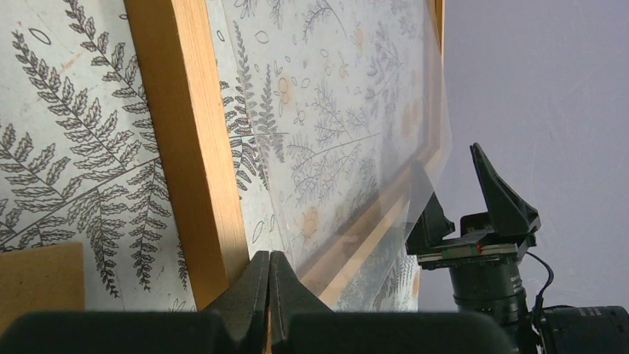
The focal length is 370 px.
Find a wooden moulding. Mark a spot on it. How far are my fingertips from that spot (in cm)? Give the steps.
Where the fingertips would meet: at (270, 255), depth ≈ 14.9 cm
Wooden moulding: at (169, 21), depth ≈ 10.8 cm
Forward = object depth - fingertip depth = 10.8 - 14.9 = -4.1 cm
Right of the fingertips ≈ -2.9 cm
Down from the fingertips ≈ -7.4 cm
Distance = √(forward² + right² + down²) = √((-4.1)² + (-2.9)² + (-7.4)²) = 8.9 cm
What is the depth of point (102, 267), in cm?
11.3
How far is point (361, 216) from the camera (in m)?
0.303
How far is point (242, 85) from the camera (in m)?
0.162
